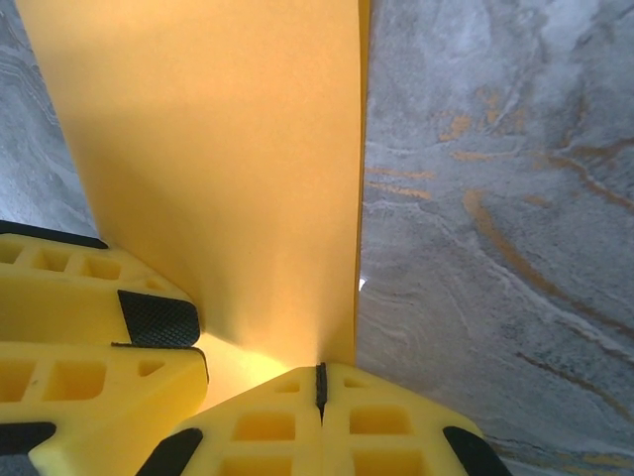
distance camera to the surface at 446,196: 0.066 m
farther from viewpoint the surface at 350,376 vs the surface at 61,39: the surface at 61,39
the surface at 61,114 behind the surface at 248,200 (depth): 0.036 m
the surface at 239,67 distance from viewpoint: 0.082 m
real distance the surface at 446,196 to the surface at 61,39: 0.121 m
